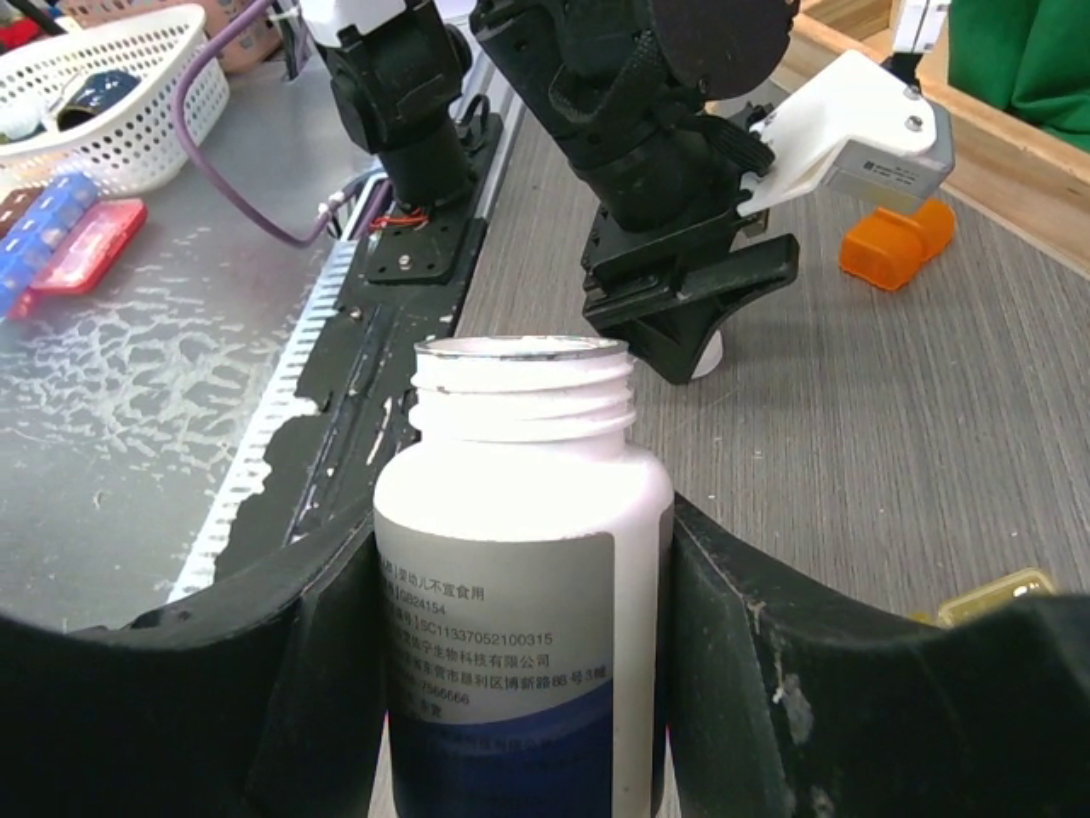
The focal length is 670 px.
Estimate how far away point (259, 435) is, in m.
0.442
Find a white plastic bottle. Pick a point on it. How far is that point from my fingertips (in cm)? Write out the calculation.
Where the fingertips would meet: at (526, 497), depth: about 14.9 cm
White plastic bottle: at (523, 520), depth: about 9.2 cm
Ahead = object depth - fingertip depth = 9.2 - 14.9 = -5.7 cm
Right of the fingertips: about 0.1 cm
Down from the fingertips: about -0.4 cm
Straight-line distance = sqrt(ahead^2 + right^2 + down^2) = sqrt((-5.7)^2 + 0.1^2 + (-0.4)^2) = 5.7 cm
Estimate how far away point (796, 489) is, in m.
0.330
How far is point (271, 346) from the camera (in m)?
0.492
